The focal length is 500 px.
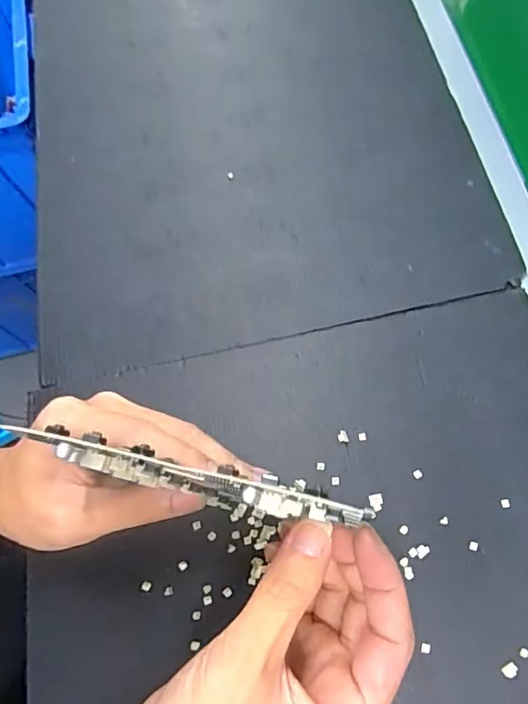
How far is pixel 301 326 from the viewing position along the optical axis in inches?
14.59

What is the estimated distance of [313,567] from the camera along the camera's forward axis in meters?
0.182

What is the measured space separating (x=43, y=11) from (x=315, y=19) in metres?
0.275

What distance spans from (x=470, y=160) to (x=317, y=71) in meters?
0.171

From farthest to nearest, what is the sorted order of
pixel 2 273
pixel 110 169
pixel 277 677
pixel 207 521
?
1. pixel 2 273
2. pixel 110 169
3. pixel 207 521
4. pixel 277 677

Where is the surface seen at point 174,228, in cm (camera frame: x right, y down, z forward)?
(-6.2, -9.5, 42.1)

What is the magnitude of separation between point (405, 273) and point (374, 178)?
94 millimetres

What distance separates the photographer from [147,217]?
0.430 m

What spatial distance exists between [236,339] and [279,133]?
0.651 feet

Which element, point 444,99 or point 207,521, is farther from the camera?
point 444,99

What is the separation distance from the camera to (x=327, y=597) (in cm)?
21.4

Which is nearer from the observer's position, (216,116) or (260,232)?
(260,232)

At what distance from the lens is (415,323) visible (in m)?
0.355

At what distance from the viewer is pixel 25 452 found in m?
0.254

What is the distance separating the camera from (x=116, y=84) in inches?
20.11

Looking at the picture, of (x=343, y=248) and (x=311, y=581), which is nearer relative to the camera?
(x=311, y=581)

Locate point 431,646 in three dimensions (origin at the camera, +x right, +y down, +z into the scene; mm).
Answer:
(100, 174, 270)

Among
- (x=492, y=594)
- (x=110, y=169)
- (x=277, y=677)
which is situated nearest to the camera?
(x=277, y=677)

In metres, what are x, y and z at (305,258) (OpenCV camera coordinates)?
(0.038, -0.071, 0.393)

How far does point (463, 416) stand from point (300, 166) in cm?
24.6

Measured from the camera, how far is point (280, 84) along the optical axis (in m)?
0.475

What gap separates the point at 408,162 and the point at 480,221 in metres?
0.082

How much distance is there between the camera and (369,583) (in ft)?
0.613
